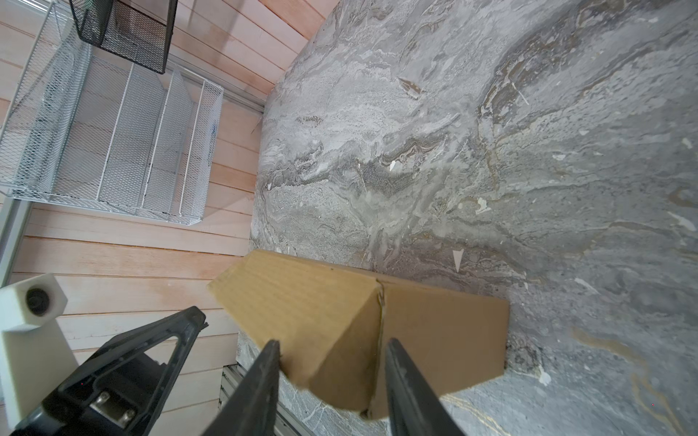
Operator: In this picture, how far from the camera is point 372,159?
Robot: 34 centimetres.
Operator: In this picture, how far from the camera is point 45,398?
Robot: 15 centimetres.
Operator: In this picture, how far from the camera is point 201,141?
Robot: 60 centimetres.
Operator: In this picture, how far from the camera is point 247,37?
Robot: 59 centimetres.
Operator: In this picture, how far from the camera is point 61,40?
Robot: 48 centimetres.
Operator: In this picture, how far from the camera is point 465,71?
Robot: 25 centimetres.
